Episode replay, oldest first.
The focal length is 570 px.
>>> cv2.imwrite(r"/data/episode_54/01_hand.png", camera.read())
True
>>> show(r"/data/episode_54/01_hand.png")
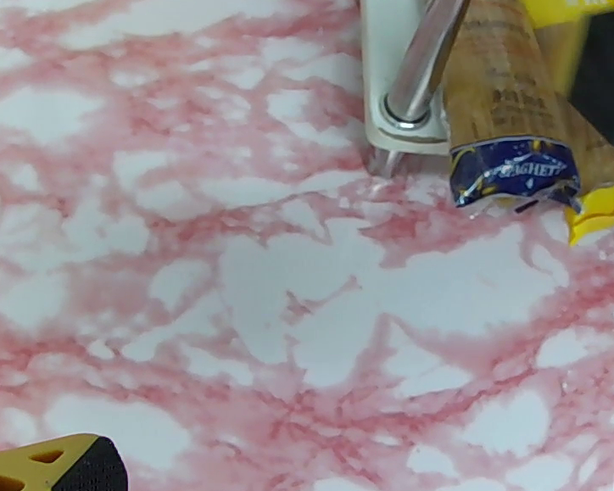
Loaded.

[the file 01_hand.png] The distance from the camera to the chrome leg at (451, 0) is 22.7 cm.
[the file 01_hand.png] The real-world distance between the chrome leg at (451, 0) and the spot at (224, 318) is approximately 21.1 cm.
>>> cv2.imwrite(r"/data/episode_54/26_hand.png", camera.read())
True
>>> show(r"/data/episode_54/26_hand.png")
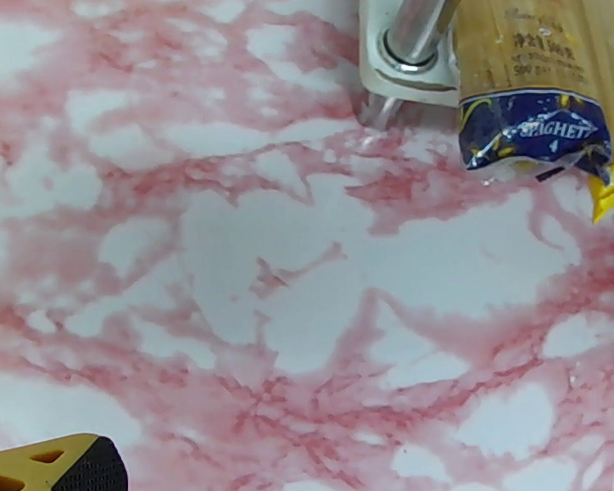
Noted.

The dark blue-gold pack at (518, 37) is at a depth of 22.8 cm.
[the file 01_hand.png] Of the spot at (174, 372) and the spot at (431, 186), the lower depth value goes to the spot at (174, 372).
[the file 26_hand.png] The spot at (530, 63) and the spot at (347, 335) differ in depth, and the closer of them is the spot at (530, 63).
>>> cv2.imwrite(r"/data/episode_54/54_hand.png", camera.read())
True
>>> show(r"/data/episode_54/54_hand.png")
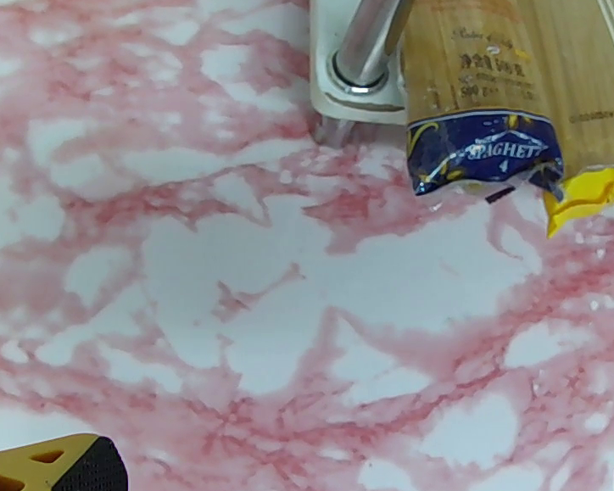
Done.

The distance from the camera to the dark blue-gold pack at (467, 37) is 23.7 cm.
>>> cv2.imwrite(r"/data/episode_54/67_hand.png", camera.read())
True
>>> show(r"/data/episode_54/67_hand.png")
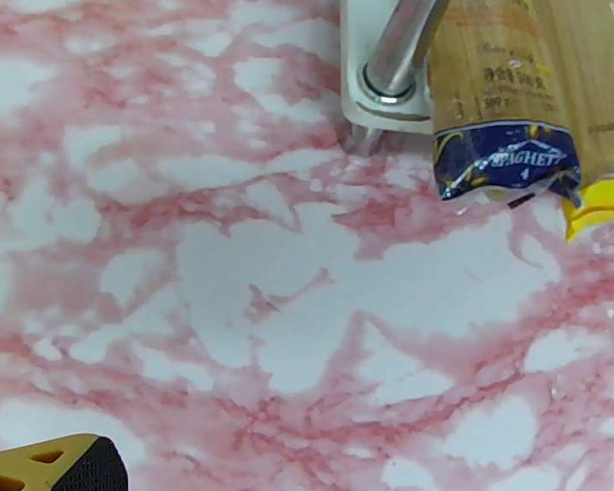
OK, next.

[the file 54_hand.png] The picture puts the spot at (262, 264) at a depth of 29.9 cm.
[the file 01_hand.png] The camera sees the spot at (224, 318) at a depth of 32.9 cm.
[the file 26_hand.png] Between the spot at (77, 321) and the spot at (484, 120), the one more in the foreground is the spot at (484, 120).
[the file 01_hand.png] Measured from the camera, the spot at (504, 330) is 34.5 cm away.
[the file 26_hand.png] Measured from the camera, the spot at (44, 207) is 27.6 cm away.
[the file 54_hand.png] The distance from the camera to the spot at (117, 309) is 27.8 cm.
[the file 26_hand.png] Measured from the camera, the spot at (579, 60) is 23.2 cm away.
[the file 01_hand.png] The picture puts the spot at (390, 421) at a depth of 31.6 cm.
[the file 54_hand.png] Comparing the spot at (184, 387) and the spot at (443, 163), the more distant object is the spot at (184, 387).
